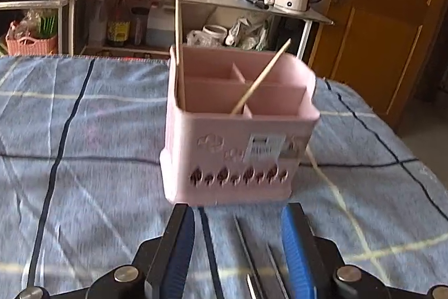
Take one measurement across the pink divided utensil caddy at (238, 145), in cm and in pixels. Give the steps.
Actual size ≈ 17.1 cm
Endpoints: (233, 203), (247, 51)
Apparent size = sqrt((247 - 233)^2 + (203 - 51)^2) = 153 px
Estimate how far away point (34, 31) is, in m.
1.09
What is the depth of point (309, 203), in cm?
36.6
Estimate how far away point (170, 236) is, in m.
0.10
